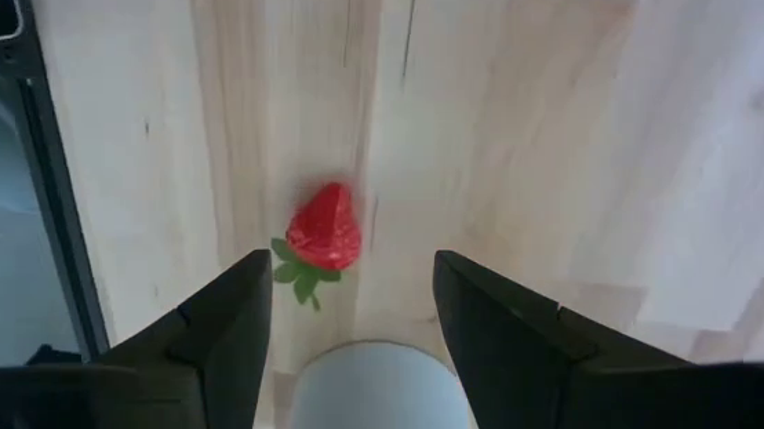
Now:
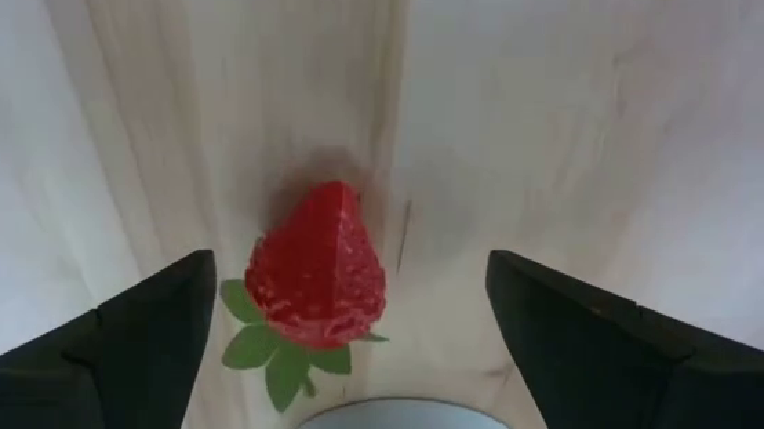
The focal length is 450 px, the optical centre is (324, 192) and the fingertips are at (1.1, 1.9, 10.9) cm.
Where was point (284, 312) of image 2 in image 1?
[306, 245]
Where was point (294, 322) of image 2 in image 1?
[311, 249]
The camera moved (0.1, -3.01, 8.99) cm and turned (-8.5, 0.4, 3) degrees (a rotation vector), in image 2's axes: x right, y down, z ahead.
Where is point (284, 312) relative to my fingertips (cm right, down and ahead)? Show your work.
Match in image 1: (306, 245)
Lens distortion: small
Without the rotation = (306, 245) rotated by (8.5, -0.4, -3) degrees = (304, 179)
Shift in y = 179 - 312 = -133 px
Pixels from centre = 179 - 192 = -13 px
Depth = (focal length × move down - pixels from centre × move ahead) / shift = (450 × (-3.01) - (-13) × 8.99) / (-133) = (-1354.5 - (-116.87)) / (-133) = -1237.63 / (-133) = 9.3 cm
Right of the camera = (x - centre x) × depth / focal length = (284 - 324) × 9.3 / 450 = -0.8 cm
Down from the camera = (y - centre y) × depth / focal length = (312 - 192) × 9.3 / 450 = 2.5 cm
From the fingertips = (right, down, depth) - fingertips = (-0.8, 2.5, 9.3) - (1.1, 1.9, 10.9) = (-1.9, 0.6, -1.6) cm
Between the fingers? yes
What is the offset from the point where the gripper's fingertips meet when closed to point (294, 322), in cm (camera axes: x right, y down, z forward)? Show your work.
Match in image 1: (311, 249)
Lens distortion: small
Without the rotation = (311, 249) rotated by (8.5, -0.4, -3) degrees = (309, 183)
Shift in y = 183 - 322 = -139 px
Pixels from centre = 183 - 192 = -9 px
Depth = (focal length × move down - pixels from centre × move ahead) / shift = (450 × (-3.01) - (-9) × 8.99) / (-139) = (-1354.5 - (-80.91)) / (-139) = -1273.59 / (-139) = 9.2 cm
Right of the camera = (x - centre x) × depth / focal length = (294 - 324) × 9.2 / 450 = -0.6 cm
Down from the camera = (y - centre y) × depth / focal length = (322 - 192) × 9.2 / 450 = 2.7 cm
From the fingertips = (right, down, depth) - fingertips = (-0.6, 2.7, 9.2) - (1.1, 1.9, 10.9) = (-1.7, 0.8, -1.7) cm
Between the fingers? yes
